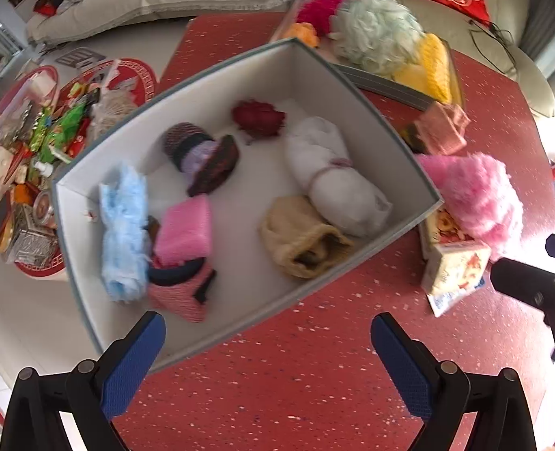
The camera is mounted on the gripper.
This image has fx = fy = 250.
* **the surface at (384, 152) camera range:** 0.213 metres.
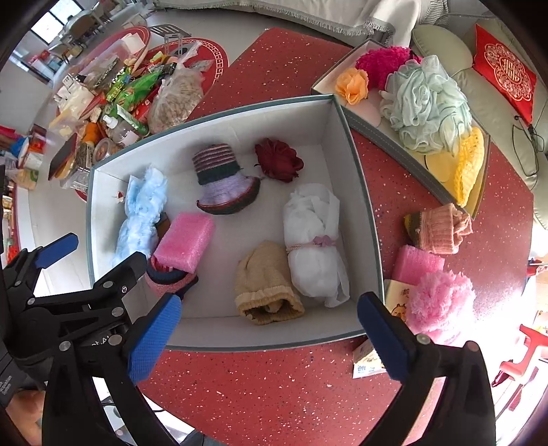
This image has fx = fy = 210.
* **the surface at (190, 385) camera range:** 0.245 metres.
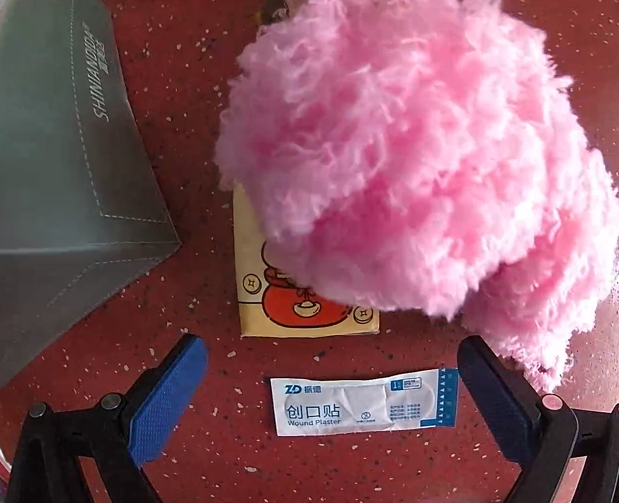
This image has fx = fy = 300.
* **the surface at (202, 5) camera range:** 0.194 metres.
